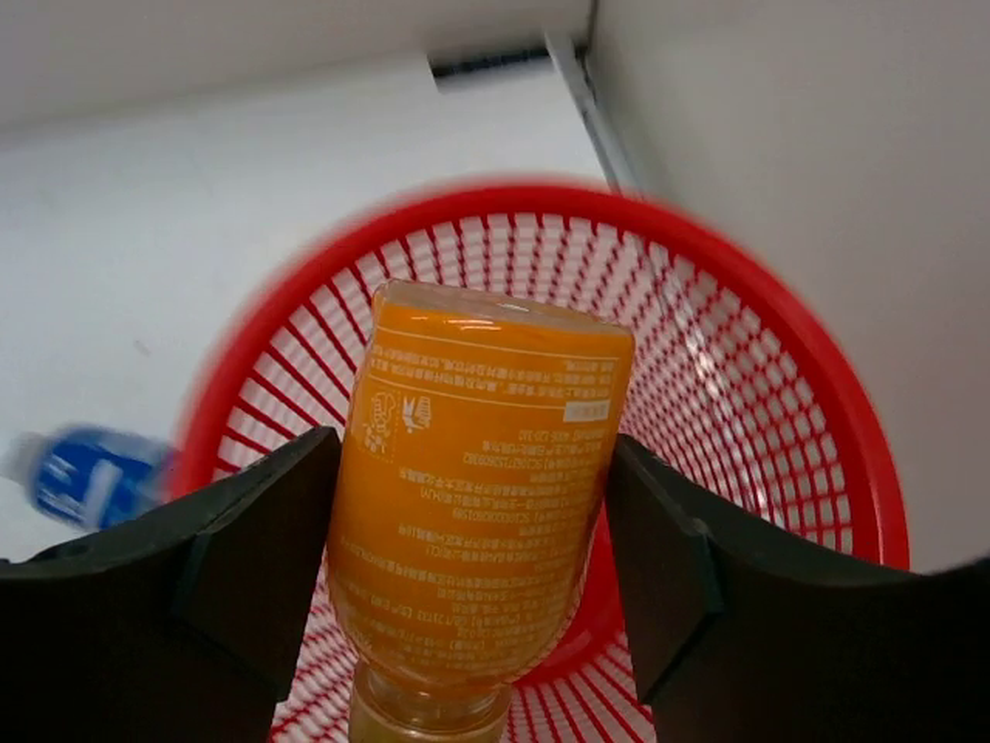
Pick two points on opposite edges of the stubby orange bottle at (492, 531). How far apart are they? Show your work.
True size ~ 5.3 cm
Opposite edges: (334, 500), (588, 551)
Size in pixels = sqrt((588 - 334)**2 + (551 - 500)**2) = 259 px
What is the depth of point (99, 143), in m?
0.515
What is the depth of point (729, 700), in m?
0.072
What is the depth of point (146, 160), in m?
0.512
